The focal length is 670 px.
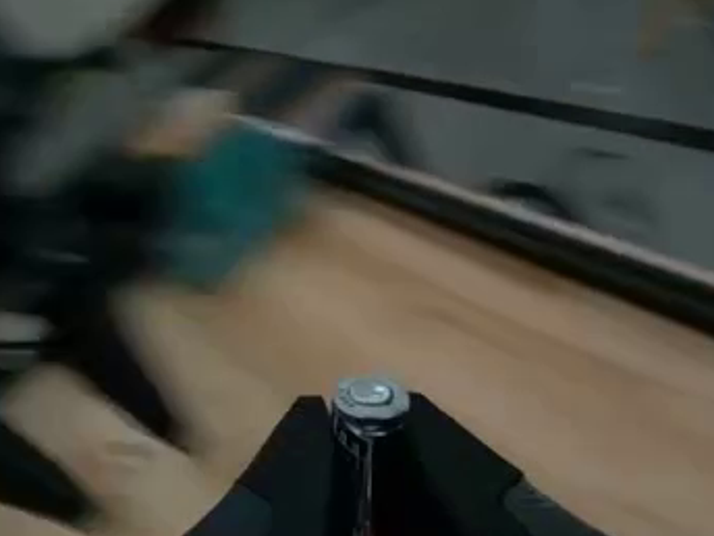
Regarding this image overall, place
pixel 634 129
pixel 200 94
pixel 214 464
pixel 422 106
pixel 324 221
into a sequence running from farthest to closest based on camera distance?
pixel 422 106, pixel 634 129, pixel 200 94, pixel 324 221, pixel 214 464

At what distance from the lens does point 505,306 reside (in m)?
0.443

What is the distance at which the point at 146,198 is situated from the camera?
24.9cm

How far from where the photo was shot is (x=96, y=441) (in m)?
0.487

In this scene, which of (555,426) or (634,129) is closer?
(555,426)

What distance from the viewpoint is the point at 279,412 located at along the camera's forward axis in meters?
0.445

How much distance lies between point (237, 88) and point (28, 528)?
264.3cm

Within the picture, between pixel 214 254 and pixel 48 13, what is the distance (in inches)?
10.63

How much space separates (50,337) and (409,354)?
0.261 metres

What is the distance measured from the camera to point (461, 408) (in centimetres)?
39.9

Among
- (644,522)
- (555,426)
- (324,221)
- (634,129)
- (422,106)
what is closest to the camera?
(644,522)

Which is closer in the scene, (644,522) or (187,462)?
(644,522)

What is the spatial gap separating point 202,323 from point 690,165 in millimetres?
1437

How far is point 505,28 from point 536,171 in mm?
781

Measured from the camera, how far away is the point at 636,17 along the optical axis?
2.132 m

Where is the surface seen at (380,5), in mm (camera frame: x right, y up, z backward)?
(87, 1082, -2883)

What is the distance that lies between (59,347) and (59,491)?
6.7 centimetres

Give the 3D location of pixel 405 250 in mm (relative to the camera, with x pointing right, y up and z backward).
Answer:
(34, 12, -512)

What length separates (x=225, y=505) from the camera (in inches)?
2.66

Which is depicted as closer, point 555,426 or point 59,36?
point 555,426

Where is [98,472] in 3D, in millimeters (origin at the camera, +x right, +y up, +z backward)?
(-187, -148, -464)

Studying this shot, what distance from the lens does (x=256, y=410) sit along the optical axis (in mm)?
453

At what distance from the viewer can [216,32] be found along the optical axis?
342.0cm
